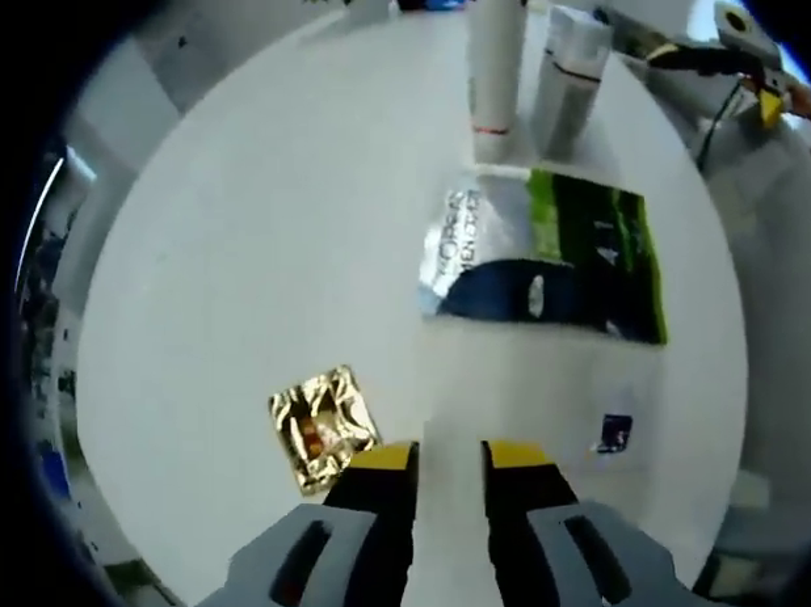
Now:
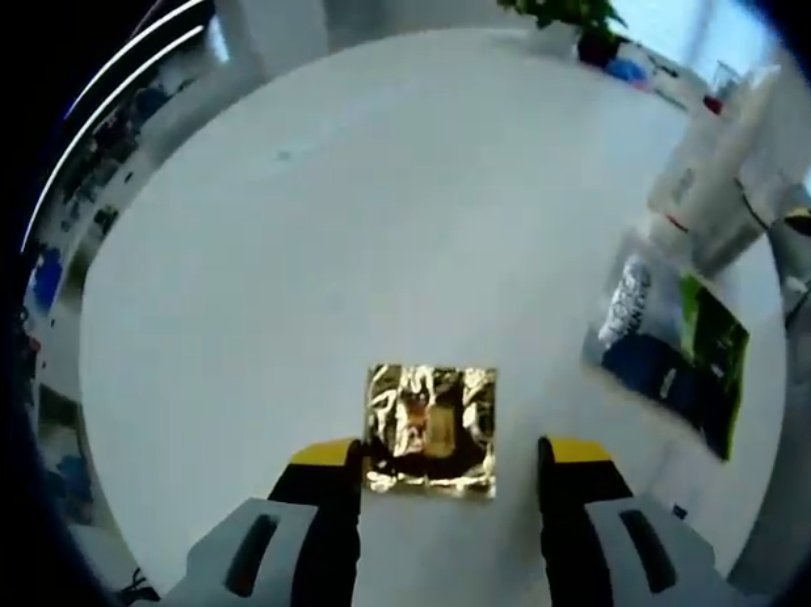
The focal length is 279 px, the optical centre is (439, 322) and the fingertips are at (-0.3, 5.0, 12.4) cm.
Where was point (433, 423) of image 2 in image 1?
[321, 426]
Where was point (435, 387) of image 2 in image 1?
[314, 400]
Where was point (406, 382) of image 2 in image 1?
[291, 404]
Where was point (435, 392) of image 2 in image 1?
[315, 404]
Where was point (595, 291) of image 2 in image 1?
[419, 241]
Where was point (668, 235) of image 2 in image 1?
[487, 145]
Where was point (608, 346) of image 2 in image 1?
[443, 293]
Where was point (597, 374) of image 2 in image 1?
[450, 323]
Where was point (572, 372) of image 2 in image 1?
[422, 332]
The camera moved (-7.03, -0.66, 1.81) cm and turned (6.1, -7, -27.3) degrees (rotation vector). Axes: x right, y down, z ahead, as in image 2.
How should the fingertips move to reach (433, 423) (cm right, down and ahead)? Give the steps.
Same point in image 1: (321, 426)
Lens distortion: too large to triangulate
Depth ≈ 12.5 cm
Right of the camera ≈ -0.2 cm
Down from the camera ≈ 4.7 cm
Offset = (right, down, depth) - fingertips = (-0.2, 4.7, 12.5) - (-0.3, 5.0, 12.4) = (0.1, -0.3, 0.1) cm
If I closed now, would that point be between the fingertips? yes
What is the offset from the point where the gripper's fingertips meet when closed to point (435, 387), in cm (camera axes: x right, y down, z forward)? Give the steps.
Same point in image 1: (314, 400)
Lens distortion: too large to triangulate
Depth ≈ 13.2 cm
Right of the camera = (x - centre x) × depth / focal length = (435 - 439) × 13.2 / 279 = -0.2 cm
Down from the camera = (y - centre y) × depth / focal length = (387 - 322) × 13.2 / 279 = 3.1 cm
Offset = (right, down, depth) - fingertips = (-0.2, 3.1, 13.2) - (-0.3, 5.0, 12.4) = (0.1, -1.9, 0.8) cm
If I closed now, would that point be between the fingertips? no
